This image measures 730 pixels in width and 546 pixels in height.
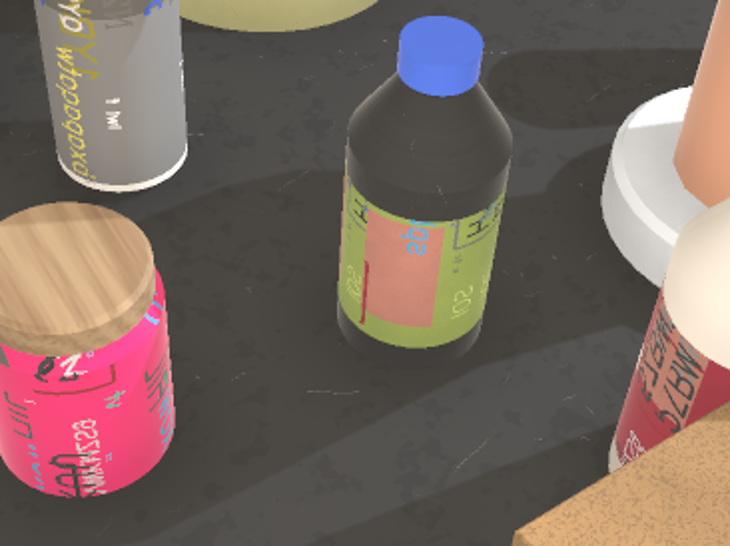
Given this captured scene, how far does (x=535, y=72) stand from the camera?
704 mm

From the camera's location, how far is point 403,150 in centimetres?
48.4

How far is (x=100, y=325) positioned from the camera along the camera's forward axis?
0.44 m

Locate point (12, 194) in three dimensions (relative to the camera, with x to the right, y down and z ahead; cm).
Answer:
(-16.1, -3.6, 62.0)

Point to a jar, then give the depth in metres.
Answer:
[72, 347], 0.445 metres

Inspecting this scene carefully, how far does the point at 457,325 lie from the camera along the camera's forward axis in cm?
54.8

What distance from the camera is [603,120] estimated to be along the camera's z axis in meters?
0.68

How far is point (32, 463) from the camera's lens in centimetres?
49.2

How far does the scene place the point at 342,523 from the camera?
508mm

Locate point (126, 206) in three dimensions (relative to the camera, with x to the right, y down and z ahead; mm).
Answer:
(-109, -31, 619)

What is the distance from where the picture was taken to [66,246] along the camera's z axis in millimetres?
464
